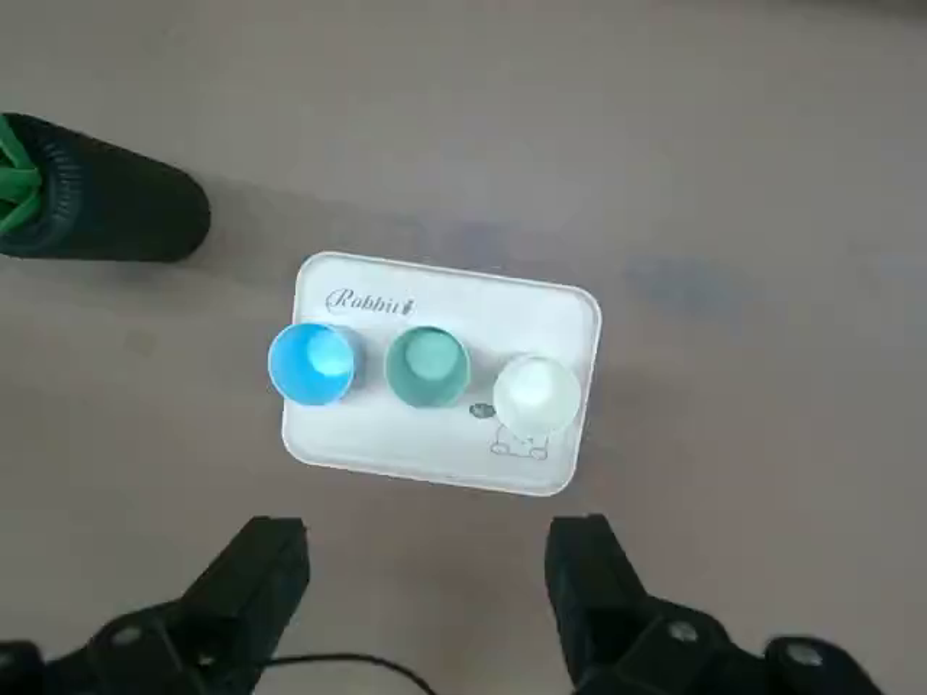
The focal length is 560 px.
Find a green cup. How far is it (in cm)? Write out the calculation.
Location: (426, 361)
Endpoints: (386, 367), (470, 367)
Size in the image = 470 - 386 = 84 px
Actual size ≈ 8.1 cm
Depth = focal length × actual size / size in the image = 560 × 8.1 / 84 = 54.0 cm
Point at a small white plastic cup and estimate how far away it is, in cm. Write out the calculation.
Location: (536, 391)
Endpoints: (493, 396), (581, 396)
Size in the image = 581 - 493 = 88 px
Actual size ≈ 9.1 cm
Depth = focal length × actual size / size in the image = 560 × 9.1 / 88 = 57.9 cm
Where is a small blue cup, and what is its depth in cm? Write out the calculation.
Location: (313, 361)
Endpoints: (313, 323), (313, 404)
Size in the image = 404 - 323 = 81 px
Actual size ≈ 7.4 cm
Depth = focal length × actual size / size in the image = 560 × 7.4 / 81 = 51.2 cm
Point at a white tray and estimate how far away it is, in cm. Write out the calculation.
Location: (503, 317)
Endpoints: (422, 479), (453, 270)
Size in the image = √((453 - 422)² + (479 - 270)²) = 211 px
Actual size ≈ 22.2 cm
Depth = focal length × actual size / size in the image = 560 × 22.2 / 211 = 58.9 cm
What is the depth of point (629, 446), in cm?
59.1
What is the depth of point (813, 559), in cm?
60.8
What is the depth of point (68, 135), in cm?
38.2
